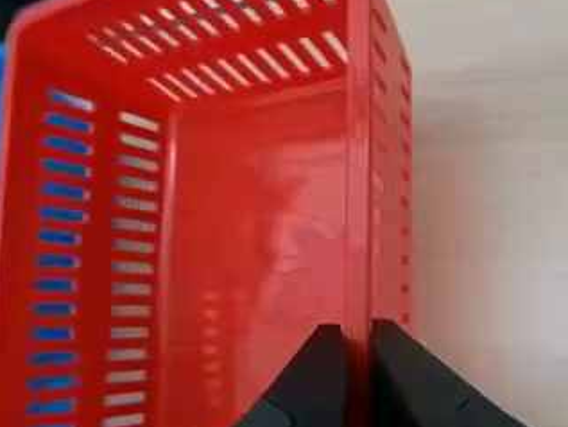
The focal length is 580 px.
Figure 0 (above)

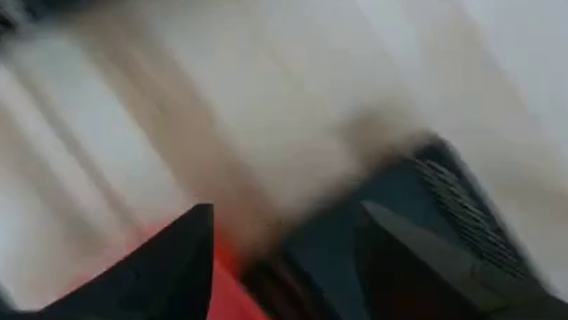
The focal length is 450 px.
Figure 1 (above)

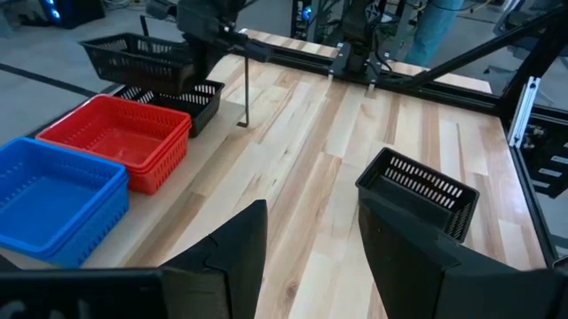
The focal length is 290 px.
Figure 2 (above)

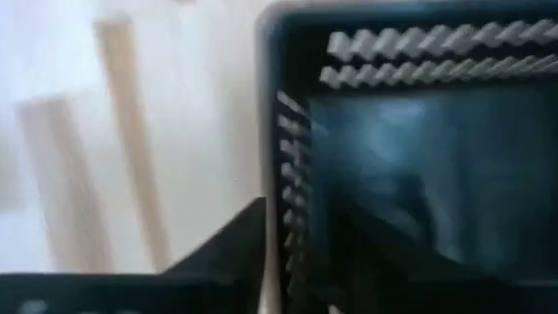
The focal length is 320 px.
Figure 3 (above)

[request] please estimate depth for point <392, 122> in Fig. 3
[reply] Point <392, 122> in Fig. 3 appears at a camera distance of 13.9 centimetres.
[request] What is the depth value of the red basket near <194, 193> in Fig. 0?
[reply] The red basket near <194, 193> in Fig. 0 lies at roughly 19.9 centimetres from the camera.
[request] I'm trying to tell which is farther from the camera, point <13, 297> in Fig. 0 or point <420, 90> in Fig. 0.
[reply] Depth comparison of point <13, 297> in Fig. 0 and point <420, 90> in Fig. 0: the farther is point <420, 90> in Fig. 0.
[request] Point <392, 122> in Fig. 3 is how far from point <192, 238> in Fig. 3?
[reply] A string stretched from point <192, 238> in Fig. 3 to point <392, 122> in Fig. 3 would measure 10.3 centimetres.
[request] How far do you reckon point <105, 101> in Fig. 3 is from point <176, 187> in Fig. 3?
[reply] In the real scene, point <105, 101> in Fig. 3 and point <176, 187> in Fig. 3 are separated by 5.1 centimetres, point to point.
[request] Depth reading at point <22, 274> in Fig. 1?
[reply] Point <22, 274> in Fig. 1 lies at roughly 28.6 centimetres from the camera.
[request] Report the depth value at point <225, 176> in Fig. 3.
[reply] The camera sees point <225, 176> in Fig. 3 at a depth of 14.3 centimetres.
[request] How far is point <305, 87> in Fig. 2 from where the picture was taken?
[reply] The range from the camera to point <305, 87> in Fig. 2 is 71.8 centimetres.
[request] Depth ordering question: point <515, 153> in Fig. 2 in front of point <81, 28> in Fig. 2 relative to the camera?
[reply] Yes
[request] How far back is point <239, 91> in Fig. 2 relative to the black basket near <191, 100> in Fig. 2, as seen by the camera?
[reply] How much farther point <239, 91> in Fig. 2 is than the black basket near <191, 100> in Fig. 2 from the camera: 13.8 centimetres.
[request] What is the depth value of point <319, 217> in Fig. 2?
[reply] The estimated depth of point <319, 217> in Fig. 2 from the camera is 44.3 centimetres.
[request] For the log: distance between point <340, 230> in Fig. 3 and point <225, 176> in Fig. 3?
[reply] A string stretched from point <340, 230> in Fig. 3 to point <225, 176> in Fig. 3 would measure 6.8 centimetres.
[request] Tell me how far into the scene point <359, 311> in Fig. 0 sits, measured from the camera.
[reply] Looking through the camera, point <359, 311> in Fig. 0 is about 9.6 centimetres away.
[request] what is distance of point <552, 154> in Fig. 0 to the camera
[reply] Point <552, 154> in Fig. 0 has a depth from the camera of 17.1 centimetres.
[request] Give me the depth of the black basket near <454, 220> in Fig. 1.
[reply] Judging by eye, the black basket near <454, 220> in Fig. 1 is 26.3 centimetres from the camera.
